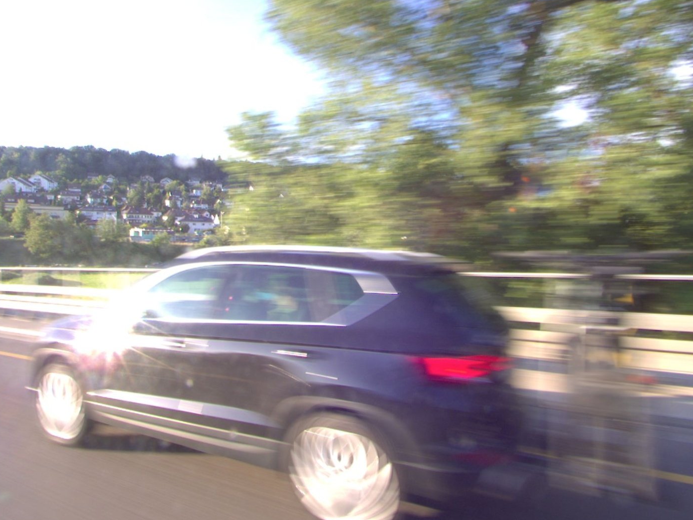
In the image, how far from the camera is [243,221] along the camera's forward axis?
1827 centimetres

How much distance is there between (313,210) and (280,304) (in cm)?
1617

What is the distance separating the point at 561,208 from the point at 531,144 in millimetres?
2757

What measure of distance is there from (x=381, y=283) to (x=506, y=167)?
19714 millimetres

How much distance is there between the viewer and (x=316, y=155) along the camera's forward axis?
18.3 meters

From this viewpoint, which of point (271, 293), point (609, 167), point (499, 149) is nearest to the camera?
point (271, 293)

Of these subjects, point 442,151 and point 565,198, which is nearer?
point 565,198

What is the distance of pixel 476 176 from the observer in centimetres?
1724

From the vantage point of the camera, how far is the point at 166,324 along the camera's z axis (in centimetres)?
335

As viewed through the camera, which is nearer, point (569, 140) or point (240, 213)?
point (569, 140)

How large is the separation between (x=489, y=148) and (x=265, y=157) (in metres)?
7.94

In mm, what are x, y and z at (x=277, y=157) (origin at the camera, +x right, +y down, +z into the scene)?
(-2810, -3991, 19513)

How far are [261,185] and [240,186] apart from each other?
167cm

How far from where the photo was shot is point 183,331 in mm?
3289

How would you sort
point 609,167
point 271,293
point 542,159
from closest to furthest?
point 271,293 < point 609,167 < point 542,159

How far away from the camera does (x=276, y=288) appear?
3.02 m

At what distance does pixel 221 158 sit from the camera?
18403mm

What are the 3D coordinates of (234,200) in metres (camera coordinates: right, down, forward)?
(-4.30, -2.20, 18.43)

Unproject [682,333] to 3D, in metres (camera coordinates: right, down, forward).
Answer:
(1.67, 0.35, 2.59)

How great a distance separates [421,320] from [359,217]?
14.2 metres

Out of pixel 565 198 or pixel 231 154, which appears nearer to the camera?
pixel 565 198

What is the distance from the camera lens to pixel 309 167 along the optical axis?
19.8 m

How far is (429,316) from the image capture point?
2.62 metres
